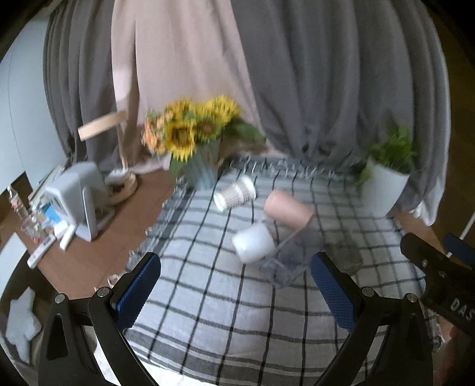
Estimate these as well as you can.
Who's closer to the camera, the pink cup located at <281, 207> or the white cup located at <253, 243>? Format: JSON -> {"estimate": "white cup"}
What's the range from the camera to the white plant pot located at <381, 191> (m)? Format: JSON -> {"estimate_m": 0.374}
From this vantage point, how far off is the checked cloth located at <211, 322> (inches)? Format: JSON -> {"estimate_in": 9.9}
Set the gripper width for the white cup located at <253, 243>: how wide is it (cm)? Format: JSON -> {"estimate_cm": 6.9}
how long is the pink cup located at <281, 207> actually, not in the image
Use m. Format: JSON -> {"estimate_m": 0.106}
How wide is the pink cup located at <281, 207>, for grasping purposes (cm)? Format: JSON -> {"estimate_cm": 6.1}
